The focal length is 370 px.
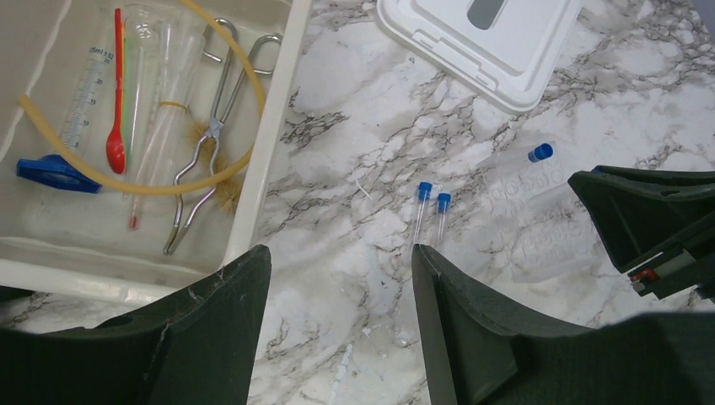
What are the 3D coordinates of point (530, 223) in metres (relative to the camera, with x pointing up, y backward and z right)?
(-0.018, -0.395, 0.184)

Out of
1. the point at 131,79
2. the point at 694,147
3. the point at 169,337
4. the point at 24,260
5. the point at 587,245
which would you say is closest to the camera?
the point at 169,337

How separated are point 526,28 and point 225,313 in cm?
47.0

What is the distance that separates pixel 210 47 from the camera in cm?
34.9

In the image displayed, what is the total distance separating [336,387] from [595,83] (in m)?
0.47

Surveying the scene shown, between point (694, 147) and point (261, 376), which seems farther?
point (694, 147)

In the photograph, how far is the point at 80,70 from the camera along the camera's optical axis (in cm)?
30.6

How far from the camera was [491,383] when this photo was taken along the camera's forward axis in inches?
2.55

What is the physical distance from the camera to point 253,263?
0.398 ft

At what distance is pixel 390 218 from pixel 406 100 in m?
0.13

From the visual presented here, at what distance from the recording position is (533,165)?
0.41 m

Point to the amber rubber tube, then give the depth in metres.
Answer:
(127, 188), 0.278 metres

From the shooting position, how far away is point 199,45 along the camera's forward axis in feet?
1.11

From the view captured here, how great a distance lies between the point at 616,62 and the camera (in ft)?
1.54

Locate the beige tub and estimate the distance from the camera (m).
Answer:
(272, 126), 0.205 m

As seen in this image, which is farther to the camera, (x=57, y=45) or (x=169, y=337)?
(x=57, y=45)

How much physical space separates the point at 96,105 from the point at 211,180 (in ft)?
0.40

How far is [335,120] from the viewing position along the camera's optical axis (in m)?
0.37

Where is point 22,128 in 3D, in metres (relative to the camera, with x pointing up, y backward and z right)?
(0.059, -0.274, -0.257)
